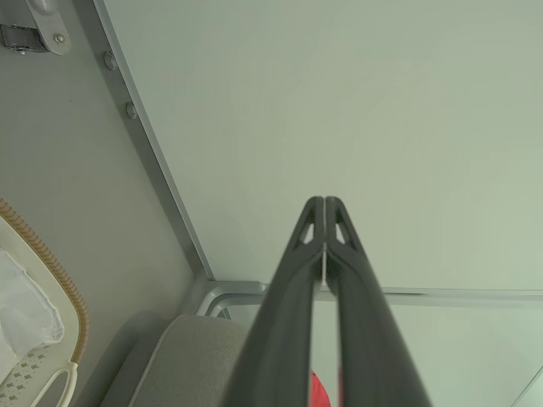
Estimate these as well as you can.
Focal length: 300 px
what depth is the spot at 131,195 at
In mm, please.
About 731 mm.
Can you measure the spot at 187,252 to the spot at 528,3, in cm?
About 97.7 cm.
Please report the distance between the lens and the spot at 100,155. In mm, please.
The spot at 100,155 sits about 644 mm away.
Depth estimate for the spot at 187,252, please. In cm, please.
The spot at 187,252 sits about 95.7 cm away.
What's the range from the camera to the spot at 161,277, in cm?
Close to 83.5 cm.
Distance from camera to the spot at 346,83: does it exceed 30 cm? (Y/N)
Y
